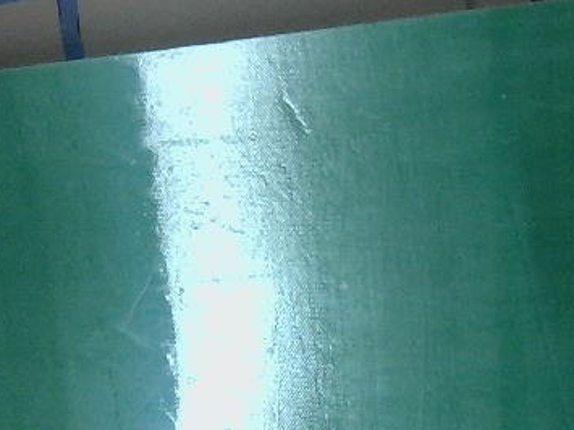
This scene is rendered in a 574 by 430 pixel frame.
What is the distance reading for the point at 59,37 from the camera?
32.6 cm

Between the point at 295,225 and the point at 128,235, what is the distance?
5.8 centimetres

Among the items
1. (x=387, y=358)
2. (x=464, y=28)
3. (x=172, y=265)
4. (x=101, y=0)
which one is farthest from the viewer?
(x=101, y=0)

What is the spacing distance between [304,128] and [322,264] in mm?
39

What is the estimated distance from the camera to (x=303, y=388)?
0.225 m

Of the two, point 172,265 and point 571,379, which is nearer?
point 571,379

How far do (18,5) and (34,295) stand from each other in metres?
0.138

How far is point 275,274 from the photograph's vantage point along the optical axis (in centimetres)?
22.4

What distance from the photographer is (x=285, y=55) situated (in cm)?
21.3

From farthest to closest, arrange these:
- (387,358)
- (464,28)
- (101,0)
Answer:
(101,0) > (387,358) > (464,28)

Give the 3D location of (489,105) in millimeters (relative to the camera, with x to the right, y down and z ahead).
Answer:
(52, -28, 190)

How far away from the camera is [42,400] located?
0.268 m

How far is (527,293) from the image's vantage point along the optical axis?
0.193 meters

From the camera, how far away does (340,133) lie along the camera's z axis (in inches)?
8.23

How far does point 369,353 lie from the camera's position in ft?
0.704

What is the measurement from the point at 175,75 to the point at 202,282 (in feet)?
0.208

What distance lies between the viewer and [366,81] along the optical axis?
8.01 inches

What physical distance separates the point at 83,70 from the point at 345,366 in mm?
123

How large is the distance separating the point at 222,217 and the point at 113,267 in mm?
44

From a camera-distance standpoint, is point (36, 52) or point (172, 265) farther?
point (36, 52)

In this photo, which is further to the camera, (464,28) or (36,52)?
(36,52)

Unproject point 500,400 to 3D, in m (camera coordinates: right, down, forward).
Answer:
(0.059, 0.051, 0.200)

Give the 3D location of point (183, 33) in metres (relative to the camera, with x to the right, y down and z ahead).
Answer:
(-0.040, -0.072, 0.301)
